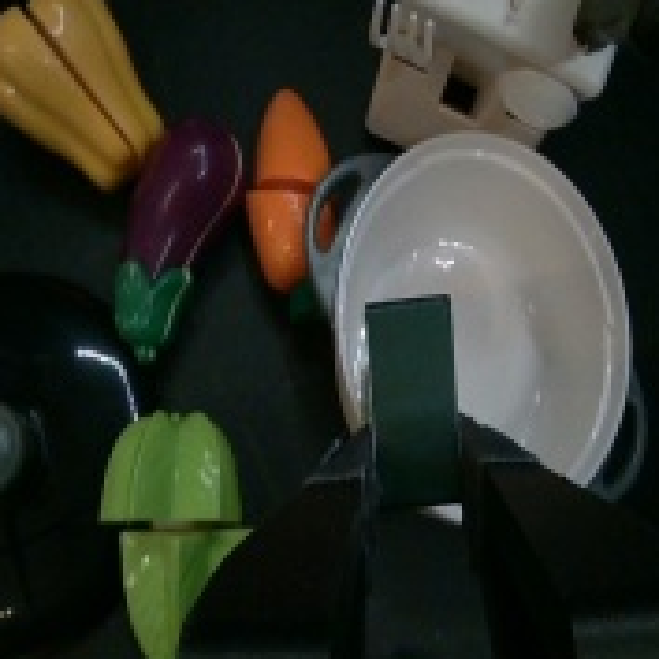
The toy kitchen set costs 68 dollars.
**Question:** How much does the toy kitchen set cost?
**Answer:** 68 dollars

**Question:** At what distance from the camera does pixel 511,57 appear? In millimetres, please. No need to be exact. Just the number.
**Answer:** 192

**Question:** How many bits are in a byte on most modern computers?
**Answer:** Eight bits

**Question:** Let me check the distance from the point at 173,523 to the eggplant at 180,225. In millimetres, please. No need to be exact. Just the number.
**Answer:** 87

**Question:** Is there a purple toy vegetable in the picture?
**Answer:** Yes, there is.

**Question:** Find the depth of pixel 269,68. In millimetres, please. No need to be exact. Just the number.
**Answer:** 290

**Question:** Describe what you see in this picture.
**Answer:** A gripper holds a dark green block over a white pot, with a toy eggplant, a toy carrot and other toy produce lying on a dark surface nearby.

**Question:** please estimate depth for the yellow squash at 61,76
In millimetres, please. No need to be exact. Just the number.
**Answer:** 233

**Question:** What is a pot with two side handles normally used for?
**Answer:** Cooking food

